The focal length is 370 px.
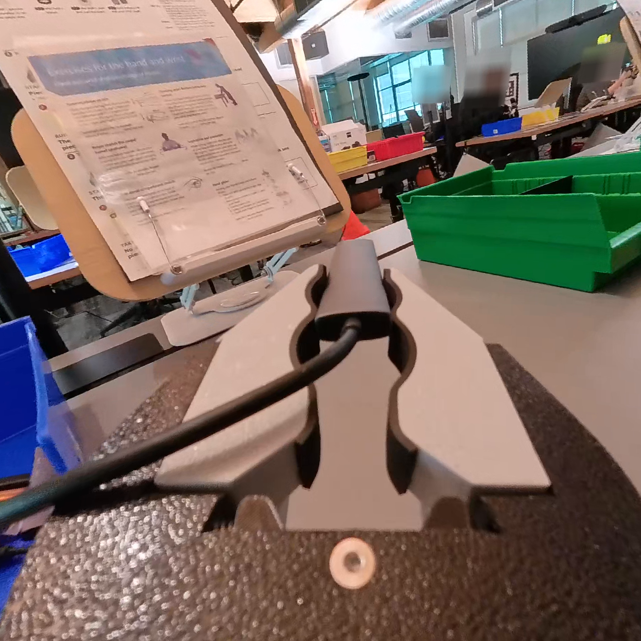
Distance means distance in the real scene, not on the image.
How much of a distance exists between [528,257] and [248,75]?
0.446 m

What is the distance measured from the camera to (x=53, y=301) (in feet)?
5.150

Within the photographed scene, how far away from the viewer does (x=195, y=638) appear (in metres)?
0.046

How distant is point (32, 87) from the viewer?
0.413 metres

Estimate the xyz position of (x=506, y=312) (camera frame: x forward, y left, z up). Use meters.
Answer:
(0.361, -0.193, 0.009)

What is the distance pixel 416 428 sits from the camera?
0.072 metres

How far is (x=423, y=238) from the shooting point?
0.526 metres

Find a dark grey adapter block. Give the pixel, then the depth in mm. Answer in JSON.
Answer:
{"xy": [353, 284], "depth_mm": 119}

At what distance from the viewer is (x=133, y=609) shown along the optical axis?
4.9 centimetres

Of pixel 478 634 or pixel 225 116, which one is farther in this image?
pixel 225 116

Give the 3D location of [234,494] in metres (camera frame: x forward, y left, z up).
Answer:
(0.066, 0.014, -0.029)

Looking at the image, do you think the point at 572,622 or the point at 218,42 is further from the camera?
the point at 218,42

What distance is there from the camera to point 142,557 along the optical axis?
58mm

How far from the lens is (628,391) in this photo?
0.228m

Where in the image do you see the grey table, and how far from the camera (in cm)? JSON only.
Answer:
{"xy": [630, 346], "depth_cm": 26.6}

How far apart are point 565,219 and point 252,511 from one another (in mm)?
386

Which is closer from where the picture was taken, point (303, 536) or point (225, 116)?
point (303, 536)

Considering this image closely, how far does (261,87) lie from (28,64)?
25.5cm

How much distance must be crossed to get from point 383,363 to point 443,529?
11.29 inches
